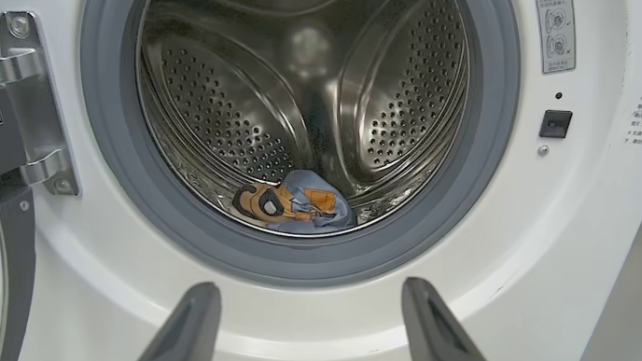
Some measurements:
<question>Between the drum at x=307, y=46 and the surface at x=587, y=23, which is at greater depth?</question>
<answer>the drum at x=307, y=46</answer>
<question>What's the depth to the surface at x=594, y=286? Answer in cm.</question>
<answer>38.4 cm</answer>
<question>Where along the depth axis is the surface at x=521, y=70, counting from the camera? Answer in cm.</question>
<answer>32.8 cm</answer>
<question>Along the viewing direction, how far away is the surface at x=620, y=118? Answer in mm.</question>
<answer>324 mm</answer>
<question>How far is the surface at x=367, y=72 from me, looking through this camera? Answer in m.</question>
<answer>0.578 m</answer>
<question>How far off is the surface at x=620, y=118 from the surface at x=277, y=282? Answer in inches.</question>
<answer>11.6 in</answer>
